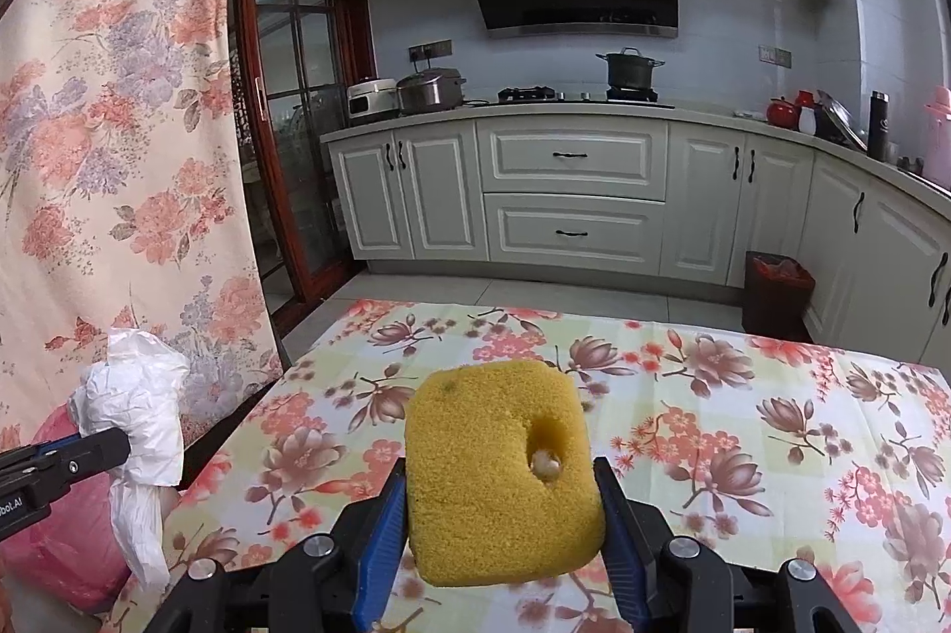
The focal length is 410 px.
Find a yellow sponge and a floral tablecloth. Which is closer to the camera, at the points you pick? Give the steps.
Yellow sponge: at (500, 468), depth: about 10.6 cm
Floral tablecloth: at (799, 461), depth: about 25.9 cm
Depths: 10.6 < 25.9
Closer to the camera: yellow sponge
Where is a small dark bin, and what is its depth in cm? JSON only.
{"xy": [779, 289], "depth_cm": 118.7}
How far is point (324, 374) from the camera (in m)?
0.40
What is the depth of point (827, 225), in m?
1.02
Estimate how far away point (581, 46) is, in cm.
146.6
